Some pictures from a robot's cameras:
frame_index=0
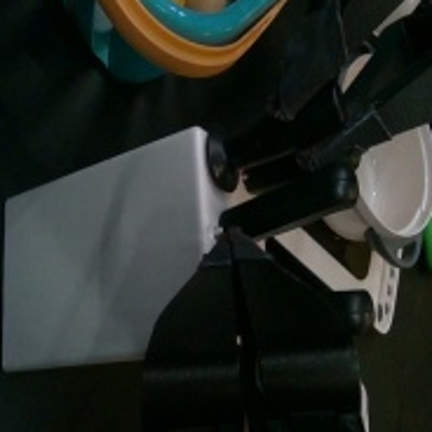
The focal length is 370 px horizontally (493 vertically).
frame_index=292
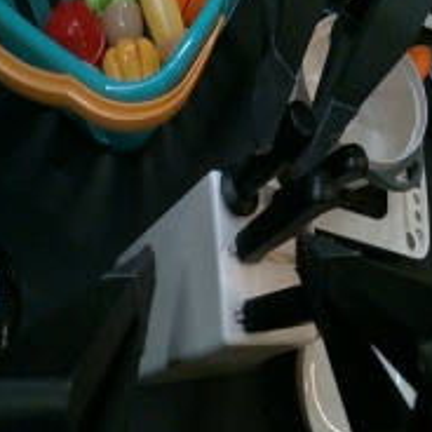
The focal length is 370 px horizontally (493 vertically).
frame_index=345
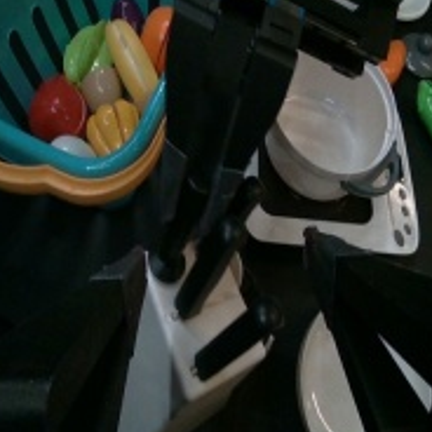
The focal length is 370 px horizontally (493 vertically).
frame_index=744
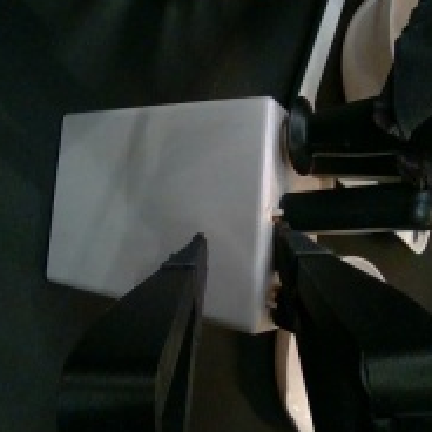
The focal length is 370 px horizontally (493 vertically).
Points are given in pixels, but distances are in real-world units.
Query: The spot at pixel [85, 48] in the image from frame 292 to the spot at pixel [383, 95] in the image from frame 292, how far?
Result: approx. 11.9 inches
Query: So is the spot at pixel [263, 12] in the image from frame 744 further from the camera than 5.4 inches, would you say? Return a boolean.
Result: true
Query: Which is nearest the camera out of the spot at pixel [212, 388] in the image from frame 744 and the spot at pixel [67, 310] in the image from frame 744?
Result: the spot at pixel [67, 310] in the image from frame 744
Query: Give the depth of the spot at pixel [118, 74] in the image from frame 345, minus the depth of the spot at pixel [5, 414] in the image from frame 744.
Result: 6.5 inches
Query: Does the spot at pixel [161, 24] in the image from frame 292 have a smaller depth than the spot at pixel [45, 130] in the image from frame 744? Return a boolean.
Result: false
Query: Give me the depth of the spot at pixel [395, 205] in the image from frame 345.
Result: approx. 16.3 inches
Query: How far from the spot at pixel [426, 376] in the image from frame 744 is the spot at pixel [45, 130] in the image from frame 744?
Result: approx. 8.4 inches
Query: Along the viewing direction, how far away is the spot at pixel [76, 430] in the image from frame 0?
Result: approx. 9.5 inches
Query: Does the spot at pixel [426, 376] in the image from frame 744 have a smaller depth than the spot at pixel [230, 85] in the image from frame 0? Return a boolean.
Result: true
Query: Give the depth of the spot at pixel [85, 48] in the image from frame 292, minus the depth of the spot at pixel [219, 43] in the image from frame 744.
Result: 2.2 inches
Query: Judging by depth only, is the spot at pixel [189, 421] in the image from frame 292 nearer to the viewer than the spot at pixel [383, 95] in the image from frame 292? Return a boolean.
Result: true
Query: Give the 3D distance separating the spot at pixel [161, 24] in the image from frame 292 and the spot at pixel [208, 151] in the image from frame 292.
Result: approx. 3.9 inches
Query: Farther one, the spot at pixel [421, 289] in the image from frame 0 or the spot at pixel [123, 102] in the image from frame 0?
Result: the spot at pixel [421, 289] in the image from frame 0
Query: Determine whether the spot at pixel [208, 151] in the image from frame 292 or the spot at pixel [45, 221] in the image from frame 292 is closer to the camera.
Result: the spot at pixel [45, 221] in the image from frame 292
